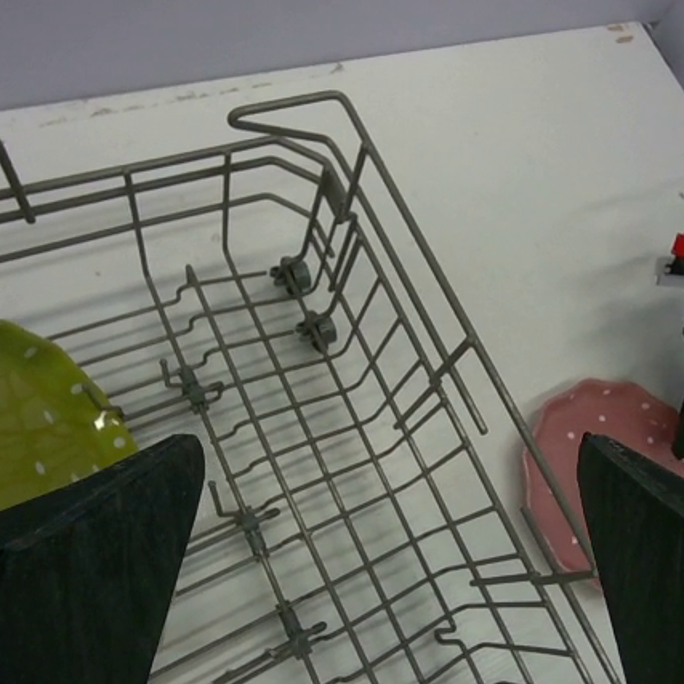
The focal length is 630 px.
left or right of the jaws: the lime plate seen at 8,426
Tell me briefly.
Left, as far as I can tell.
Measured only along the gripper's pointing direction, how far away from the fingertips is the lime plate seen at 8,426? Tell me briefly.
Still 0.098 metres.
